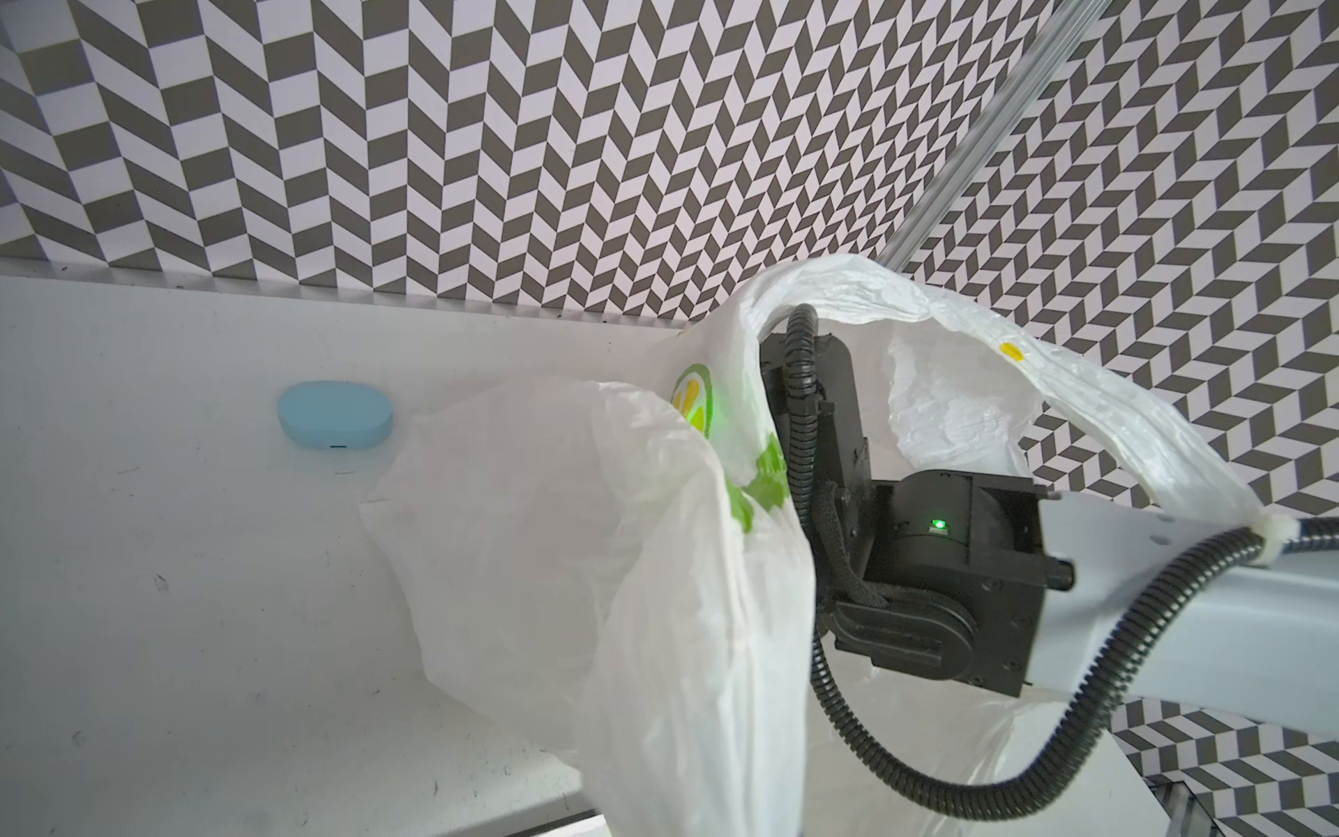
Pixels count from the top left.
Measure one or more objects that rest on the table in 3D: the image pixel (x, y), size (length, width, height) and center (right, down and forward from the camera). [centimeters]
- light blue case: [315, 414], [5.9, 4.5, 1.7], [-22.9, 0.2, 33.9] cm

